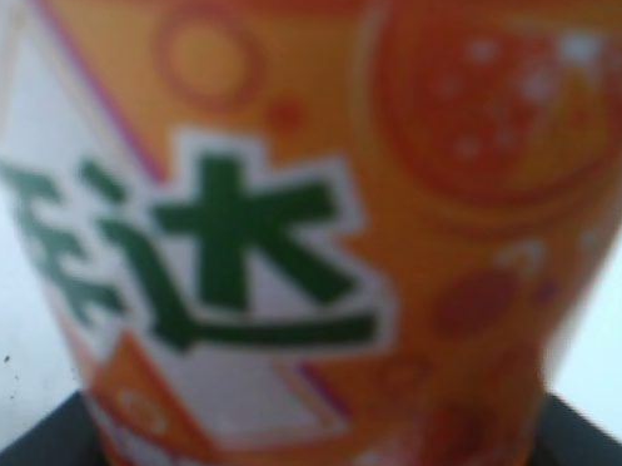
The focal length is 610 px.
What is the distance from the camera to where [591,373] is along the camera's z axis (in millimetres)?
198

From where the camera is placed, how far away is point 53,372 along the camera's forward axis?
0.193 m

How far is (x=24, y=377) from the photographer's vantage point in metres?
0.189

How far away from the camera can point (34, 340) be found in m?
0.199

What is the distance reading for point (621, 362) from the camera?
0.201m
